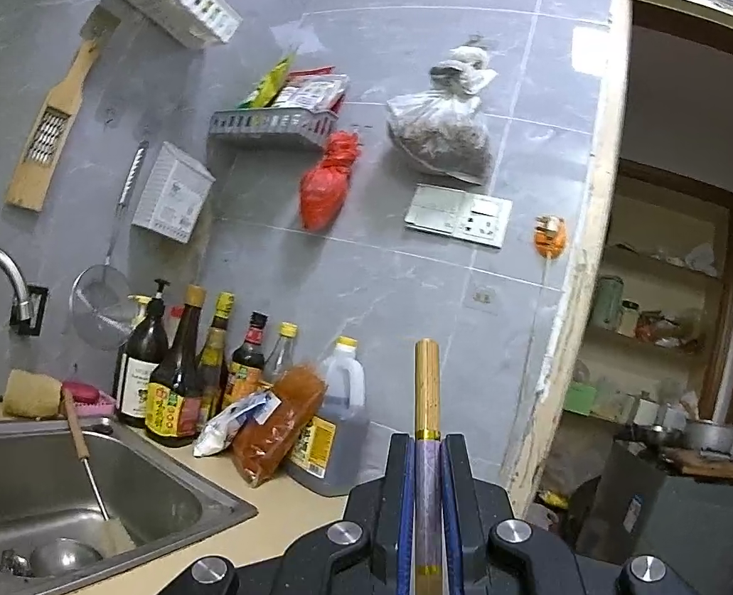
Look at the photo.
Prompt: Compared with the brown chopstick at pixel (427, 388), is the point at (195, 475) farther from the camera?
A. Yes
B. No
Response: A

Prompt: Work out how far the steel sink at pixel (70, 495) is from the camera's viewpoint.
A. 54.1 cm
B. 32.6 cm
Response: A

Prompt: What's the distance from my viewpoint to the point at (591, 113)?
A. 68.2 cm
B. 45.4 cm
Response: A

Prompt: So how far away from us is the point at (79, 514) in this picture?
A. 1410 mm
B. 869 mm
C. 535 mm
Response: C

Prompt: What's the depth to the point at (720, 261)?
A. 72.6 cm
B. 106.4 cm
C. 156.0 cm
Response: C

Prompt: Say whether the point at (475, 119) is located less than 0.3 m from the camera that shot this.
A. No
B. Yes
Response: A

